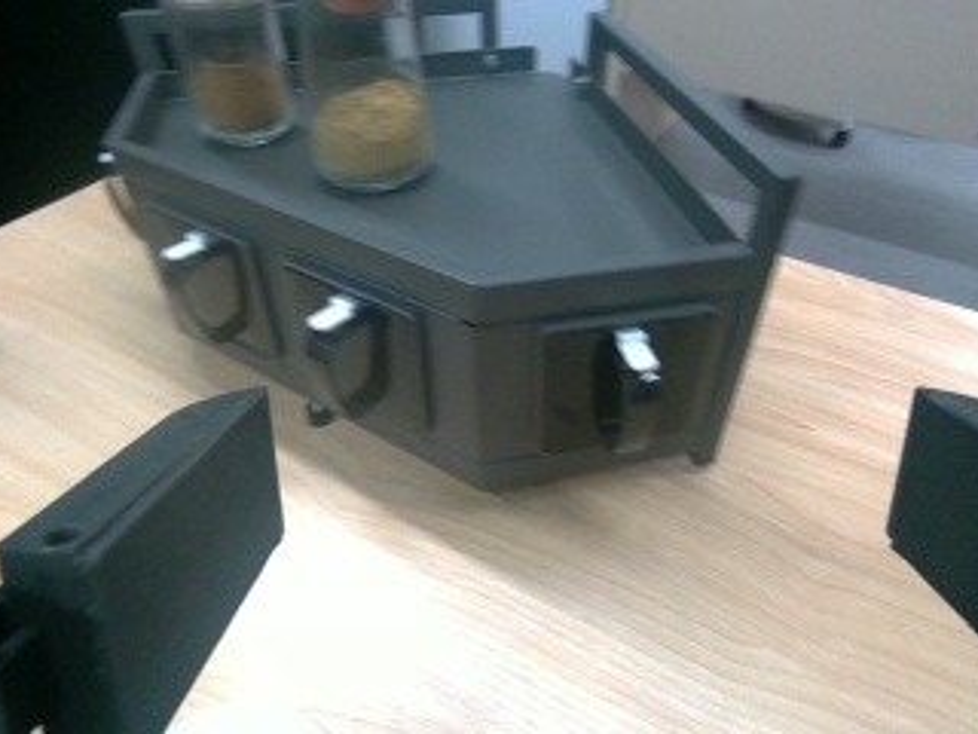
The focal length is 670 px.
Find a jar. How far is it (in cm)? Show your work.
Pixel: (227, 38)
Edge pixels: (188, 79), (282, 53)
Size in the image = √((282 - 188)² + (79 - 53)²) = 98 px
Actual size ≈ 6.2 cm
Distance = focal length × actual size / size in the image = 670 × 6.2 / 98 = 42.4 cm
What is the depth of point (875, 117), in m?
1.452
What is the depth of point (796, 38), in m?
1.437
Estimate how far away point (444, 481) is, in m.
0.427
